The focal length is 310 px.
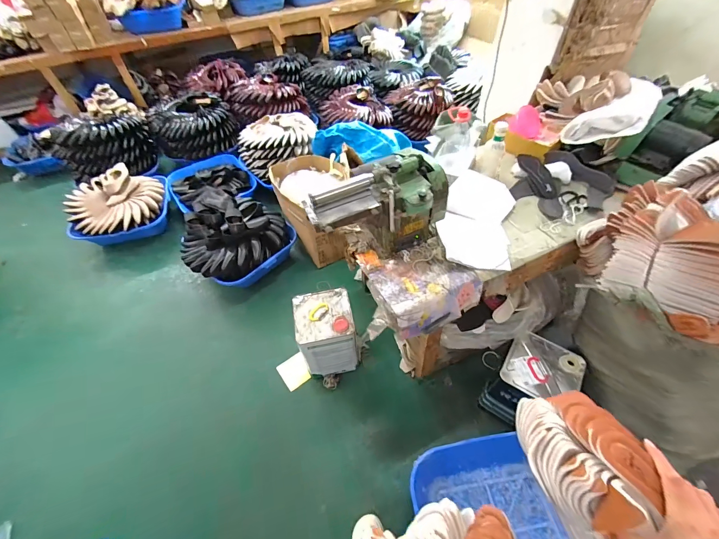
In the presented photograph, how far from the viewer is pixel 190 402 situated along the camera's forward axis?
164.6cm

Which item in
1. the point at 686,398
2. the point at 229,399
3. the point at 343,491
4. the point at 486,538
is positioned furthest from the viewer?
the point at 229,399

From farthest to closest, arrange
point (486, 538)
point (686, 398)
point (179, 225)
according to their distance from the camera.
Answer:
point (179, 225) → point (686, 398) → point (486, 538)

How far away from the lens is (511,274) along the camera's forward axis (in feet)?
3.17

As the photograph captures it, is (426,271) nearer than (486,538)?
No

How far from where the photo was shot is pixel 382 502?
3.605 ft

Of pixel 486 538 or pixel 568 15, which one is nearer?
pixel 486 538

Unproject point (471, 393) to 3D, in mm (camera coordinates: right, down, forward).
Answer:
(496, 556, 1387)

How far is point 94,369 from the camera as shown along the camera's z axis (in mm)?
1597

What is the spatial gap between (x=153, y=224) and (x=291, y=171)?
0.95 m

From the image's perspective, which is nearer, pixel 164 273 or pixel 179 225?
pixel 164 273

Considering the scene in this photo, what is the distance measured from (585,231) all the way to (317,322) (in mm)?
968

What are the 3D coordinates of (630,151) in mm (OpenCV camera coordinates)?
(969, -423, 1117)

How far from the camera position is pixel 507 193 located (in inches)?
42.94

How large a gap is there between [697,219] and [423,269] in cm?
65.5

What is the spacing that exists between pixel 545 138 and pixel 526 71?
314 millimetres

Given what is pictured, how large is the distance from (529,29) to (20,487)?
9.055ft

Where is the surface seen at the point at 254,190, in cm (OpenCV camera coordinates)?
(-70.9, -53.5, 209.4)

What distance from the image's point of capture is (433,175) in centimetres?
86.1

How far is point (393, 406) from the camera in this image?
1.38 meters

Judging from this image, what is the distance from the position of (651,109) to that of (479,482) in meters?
1.40

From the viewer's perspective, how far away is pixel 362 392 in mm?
1435

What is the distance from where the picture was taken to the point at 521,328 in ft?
3.75
